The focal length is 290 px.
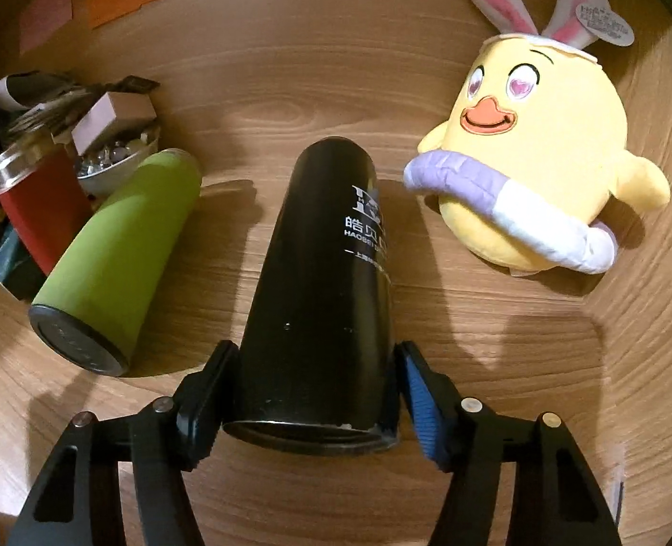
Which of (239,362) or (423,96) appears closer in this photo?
(239,362)

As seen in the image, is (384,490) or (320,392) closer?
(320,392)

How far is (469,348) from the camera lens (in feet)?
0.519

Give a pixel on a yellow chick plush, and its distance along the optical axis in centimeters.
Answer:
(535, 163), 12.3 centimeters

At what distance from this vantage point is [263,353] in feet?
0.291

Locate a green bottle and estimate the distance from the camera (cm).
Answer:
[116, 263], 12.1 cm

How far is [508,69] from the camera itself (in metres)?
0.126

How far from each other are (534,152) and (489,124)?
3.5 cm

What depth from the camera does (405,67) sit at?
22.0cm

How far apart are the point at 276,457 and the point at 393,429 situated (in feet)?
0.205

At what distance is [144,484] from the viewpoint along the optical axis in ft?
0.133

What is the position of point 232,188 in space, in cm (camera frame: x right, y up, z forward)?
(-10.1, 8.3, 26.6)

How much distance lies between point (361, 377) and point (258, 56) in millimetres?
288

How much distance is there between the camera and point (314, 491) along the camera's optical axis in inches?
4.07

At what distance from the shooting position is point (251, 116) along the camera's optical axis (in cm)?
26.7

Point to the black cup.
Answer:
(321, 292)

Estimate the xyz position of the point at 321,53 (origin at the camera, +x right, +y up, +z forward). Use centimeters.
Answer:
(-1.0, 20.4, 21.7)

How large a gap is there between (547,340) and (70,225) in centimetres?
33.4

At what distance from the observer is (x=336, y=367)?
0.084 metres

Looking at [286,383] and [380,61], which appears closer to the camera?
[286,383]
